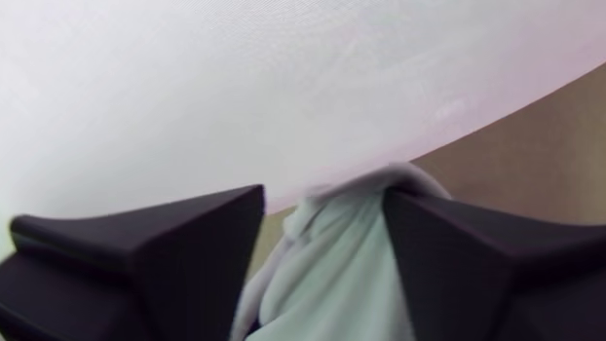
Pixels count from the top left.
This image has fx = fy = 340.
(1) Pixel column 198, row 282 — depth?
Solution: 68 millimetres
(2) farther from camera: pixel column 130, row 113 or pixel column 474, row 327?
Solution: pixel column 130, row 113
(3) From the camera's viewpoint, is pixel column 98, row 42 closer in than pixel column 210, row 337? True or false?
Solution: false
